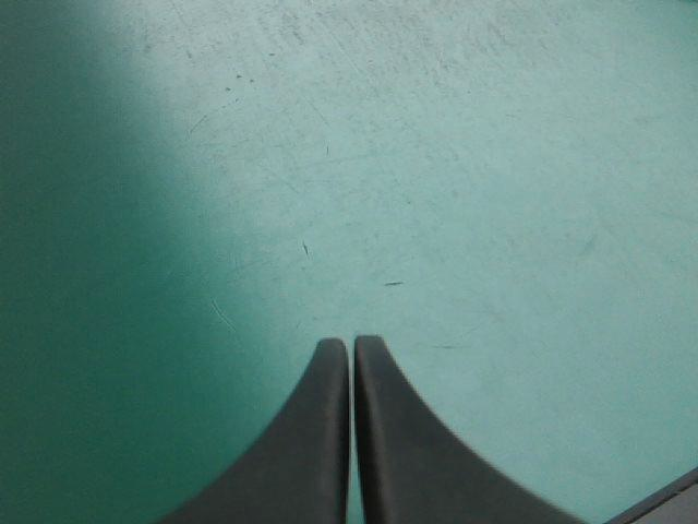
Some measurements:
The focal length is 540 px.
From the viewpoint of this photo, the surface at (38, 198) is 31.8 centimetres away.
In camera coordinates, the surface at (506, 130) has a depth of 32.4 centimetres.
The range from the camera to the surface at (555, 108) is 33.1 centimetres.
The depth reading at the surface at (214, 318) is 26.7 centimetres.
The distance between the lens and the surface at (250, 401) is 24.4 centimetres.
